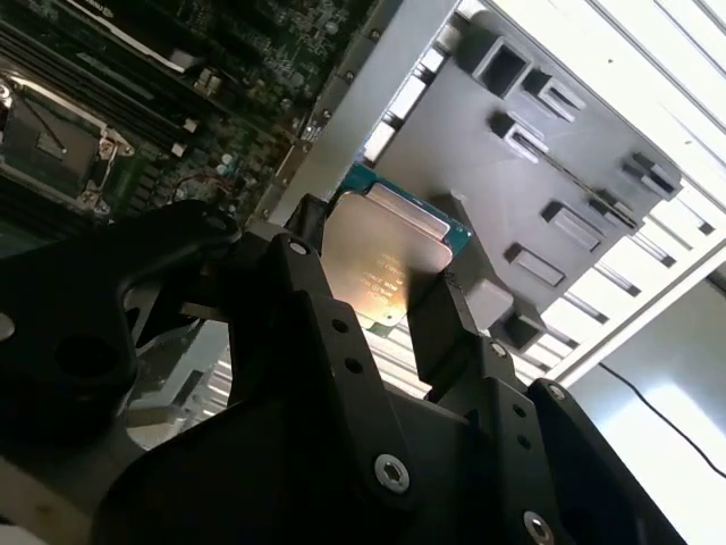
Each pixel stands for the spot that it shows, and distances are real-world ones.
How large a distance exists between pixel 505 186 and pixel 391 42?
0.232 m

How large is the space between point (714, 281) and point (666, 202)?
0.142m

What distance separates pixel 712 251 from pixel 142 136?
497 millimetres

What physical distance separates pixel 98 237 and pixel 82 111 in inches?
11.64

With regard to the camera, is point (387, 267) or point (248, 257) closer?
point (248, 257)

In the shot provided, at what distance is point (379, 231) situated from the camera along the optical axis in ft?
0.451

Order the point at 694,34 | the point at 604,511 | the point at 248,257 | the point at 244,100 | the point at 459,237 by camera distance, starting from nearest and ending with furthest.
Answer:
1. the point at 604,511
2. the point at 248,257
3. the point at 459,237
4. the point at 244,100
5. the point at 694,34

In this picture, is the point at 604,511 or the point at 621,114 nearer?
the point at 604,511

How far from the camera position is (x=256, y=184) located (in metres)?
0.344

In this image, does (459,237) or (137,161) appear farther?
(137,161)

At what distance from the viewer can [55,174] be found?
33.8 cm

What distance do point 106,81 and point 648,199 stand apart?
1.397 ft

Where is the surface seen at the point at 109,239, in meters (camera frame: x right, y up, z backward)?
(-0.048, 0.006, -0.084)

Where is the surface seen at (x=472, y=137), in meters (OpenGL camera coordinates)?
(0.085, 0.103, -0.344)

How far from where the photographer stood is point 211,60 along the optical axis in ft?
0.979

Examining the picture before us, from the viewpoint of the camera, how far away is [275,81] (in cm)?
30.7

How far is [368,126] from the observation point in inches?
6.91

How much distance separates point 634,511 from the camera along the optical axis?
83 millimetres

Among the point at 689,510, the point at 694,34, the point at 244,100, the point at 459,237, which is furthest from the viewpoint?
the point at 689,510

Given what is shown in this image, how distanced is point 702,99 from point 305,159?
1.108 feet

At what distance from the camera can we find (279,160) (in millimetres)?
334

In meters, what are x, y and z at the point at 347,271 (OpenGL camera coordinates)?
(-0.005, 0.000, -0.145)

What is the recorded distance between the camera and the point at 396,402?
0.085 metres
